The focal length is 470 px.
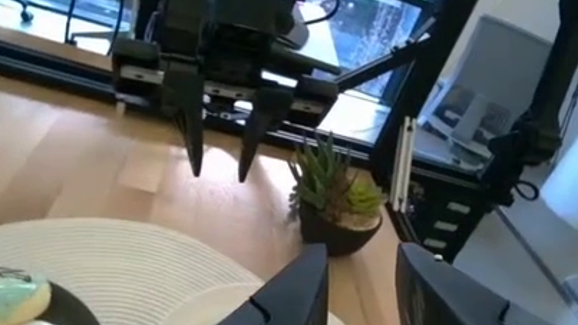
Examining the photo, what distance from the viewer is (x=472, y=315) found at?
6.7 centimetres

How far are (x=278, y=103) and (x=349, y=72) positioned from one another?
34.9cm

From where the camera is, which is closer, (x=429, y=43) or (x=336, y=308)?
(x=336, y=308)

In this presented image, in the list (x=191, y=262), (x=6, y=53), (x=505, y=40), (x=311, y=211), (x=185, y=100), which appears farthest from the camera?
(x=505, y=40)

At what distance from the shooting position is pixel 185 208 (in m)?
0.55

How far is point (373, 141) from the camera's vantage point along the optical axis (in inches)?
31.26

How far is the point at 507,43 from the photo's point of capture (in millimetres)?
2380

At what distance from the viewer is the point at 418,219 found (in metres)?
0.85

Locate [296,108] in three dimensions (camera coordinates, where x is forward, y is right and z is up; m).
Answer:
(0.411, 0.007, 0.047)

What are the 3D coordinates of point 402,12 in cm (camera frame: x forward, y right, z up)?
(349.0, 85.4, 112.6)

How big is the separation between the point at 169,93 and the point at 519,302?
2329 millimetres

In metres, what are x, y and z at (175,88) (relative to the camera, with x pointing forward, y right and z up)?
(0.374, -0.089, 0.059)

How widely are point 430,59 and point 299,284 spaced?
0.68 meters

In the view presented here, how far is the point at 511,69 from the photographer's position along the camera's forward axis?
241.4 centimetres

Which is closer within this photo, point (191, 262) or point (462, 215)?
point (191, 262)

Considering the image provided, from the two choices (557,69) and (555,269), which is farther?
(555,269)

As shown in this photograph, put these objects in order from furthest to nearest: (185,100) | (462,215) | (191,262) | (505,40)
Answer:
(505,40) → (462,215) → (191,262) → (185,100)

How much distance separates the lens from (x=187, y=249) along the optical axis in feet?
1.58

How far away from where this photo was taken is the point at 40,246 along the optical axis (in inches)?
16.67

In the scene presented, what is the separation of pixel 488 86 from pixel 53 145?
237.9 centimetres

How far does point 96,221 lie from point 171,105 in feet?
0.56

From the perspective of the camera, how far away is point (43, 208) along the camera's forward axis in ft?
1.54

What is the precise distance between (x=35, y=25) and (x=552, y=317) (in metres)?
3.13
